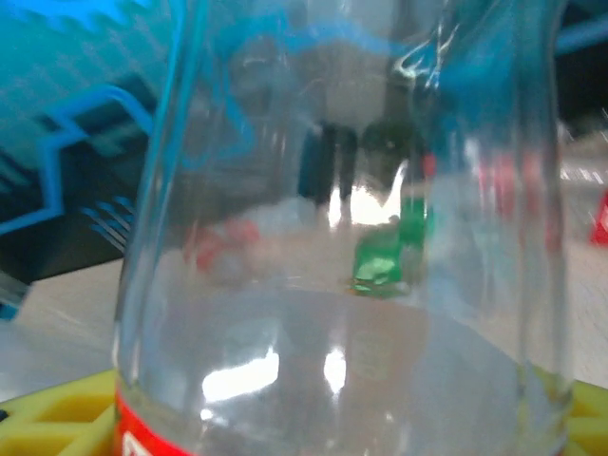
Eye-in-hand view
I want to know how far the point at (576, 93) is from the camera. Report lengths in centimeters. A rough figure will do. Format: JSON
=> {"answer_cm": 46}
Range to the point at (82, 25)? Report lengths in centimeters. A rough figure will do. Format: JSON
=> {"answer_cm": 41}
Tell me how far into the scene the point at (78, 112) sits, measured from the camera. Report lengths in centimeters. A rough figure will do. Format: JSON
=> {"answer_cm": 49}
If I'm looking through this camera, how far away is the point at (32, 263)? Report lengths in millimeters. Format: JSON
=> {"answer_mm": 751}
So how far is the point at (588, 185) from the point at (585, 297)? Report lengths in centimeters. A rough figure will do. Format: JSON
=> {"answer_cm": 13}
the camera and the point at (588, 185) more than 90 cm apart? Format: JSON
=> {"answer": false}
